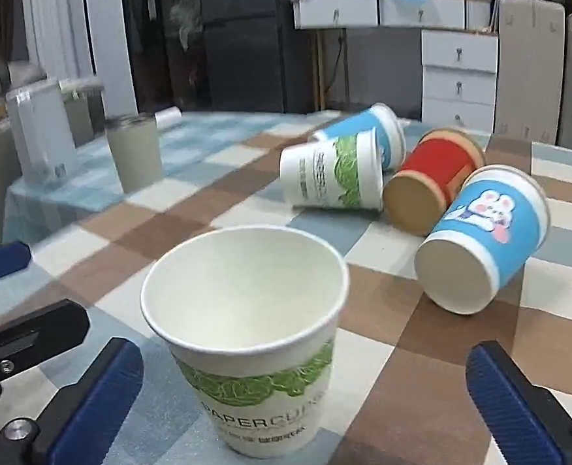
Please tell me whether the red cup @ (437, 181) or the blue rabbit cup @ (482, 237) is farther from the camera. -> red cup
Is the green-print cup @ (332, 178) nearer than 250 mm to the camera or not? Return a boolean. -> false
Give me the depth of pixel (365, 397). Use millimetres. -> 191
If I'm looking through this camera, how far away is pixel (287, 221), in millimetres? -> 359
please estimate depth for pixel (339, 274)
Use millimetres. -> 140
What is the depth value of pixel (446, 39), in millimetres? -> 1617
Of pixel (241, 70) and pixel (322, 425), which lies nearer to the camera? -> pixel (322, 425)
